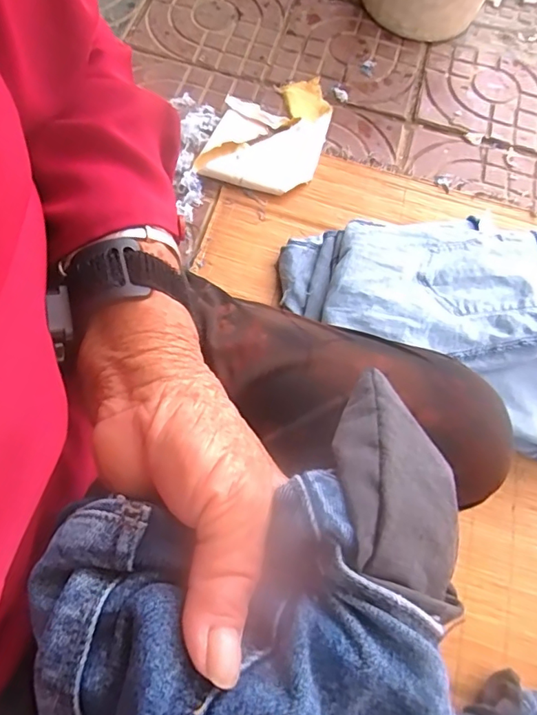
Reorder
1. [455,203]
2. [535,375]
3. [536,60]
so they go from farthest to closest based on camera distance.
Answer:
[536,60] → [455,203] → [535,375]

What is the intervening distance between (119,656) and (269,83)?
1.04m

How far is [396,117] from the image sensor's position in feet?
3.32

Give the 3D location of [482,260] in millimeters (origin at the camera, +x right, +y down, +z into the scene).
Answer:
(311, -147, 769)

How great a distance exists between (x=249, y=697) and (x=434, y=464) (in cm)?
10.5

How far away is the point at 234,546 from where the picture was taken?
0.18 meters

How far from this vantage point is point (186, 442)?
0.620 feet

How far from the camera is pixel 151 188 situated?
25.3 cm

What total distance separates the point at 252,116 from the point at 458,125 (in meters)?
0.42

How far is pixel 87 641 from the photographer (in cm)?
18.5

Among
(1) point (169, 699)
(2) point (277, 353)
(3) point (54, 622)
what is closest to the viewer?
(1) point (169, 699)

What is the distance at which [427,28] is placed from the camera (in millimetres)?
1057

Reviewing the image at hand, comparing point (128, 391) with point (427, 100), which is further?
point (427, 100)

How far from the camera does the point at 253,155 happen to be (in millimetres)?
926

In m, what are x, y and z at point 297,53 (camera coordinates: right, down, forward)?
(0.060, -0.639, 1.019)

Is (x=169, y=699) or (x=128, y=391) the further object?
(x=128, y=391)

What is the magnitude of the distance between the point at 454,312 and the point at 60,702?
66.2cm

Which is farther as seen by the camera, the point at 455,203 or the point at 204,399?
the point at 455,203

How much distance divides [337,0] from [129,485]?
1.23 meters

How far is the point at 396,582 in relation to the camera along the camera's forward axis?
18.4 cm

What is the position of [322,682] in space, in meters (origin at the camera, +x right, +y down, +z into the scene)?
(0.017, 0.105, 0.182)

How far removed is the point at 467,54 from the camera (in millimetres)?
1075

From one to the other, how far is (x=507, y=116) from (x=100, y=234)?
3.488 ft
